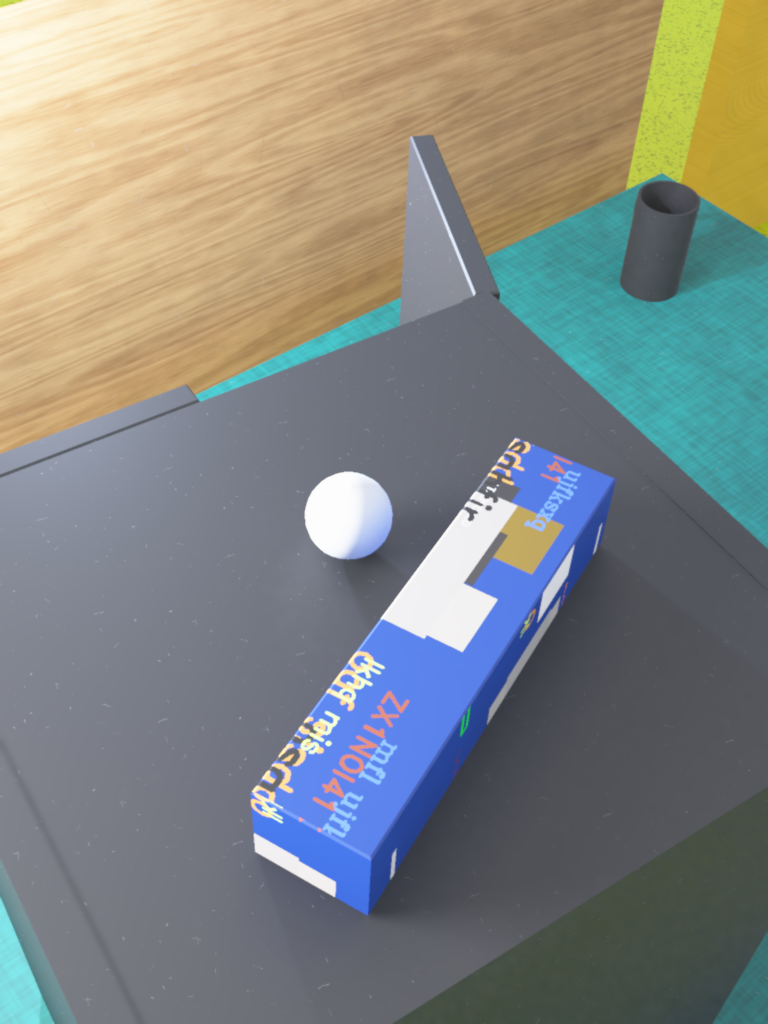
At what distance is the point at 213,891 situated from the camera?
0.425 m

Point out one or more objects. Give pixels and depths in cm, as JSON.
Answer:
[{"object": "mug", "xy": [659, 240], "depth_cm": 137.4}, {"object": "box", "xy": [429, 677], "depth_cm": 43.8}]

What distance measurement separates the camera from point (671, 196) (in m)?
1.404

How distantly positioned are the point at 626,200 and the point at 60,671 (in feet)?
4.096

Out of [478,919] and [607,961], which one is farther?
[607,961]

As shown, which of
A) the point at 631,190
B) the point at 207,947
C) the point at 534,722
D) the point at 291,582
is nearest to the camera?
the point at 207,947

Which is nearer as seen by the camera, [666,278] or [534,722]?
[534,722]

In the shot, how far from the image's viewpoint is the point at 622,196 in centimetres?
157.5

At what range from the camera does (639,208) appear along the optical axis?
1370mm

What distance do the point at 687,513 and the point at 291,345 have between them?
949 millimetres

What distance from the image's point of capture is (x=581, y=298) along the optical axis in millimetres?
1433

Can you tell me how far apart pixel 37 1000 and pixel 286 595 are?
518mm

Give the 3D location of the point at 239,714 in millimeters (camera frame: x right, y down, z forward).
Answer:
(-54, 76, 473)

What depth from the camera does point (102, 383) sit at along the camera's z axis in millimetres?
1294

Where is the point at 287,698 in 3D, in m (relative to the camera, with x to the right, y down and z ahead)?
(-0.036, 0.070, 0.478)

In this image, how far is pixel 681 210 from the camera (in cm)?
140.8

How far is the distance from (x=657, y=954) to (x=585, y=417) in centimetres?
23.8

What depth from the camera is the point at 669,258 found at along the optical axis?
1390mm
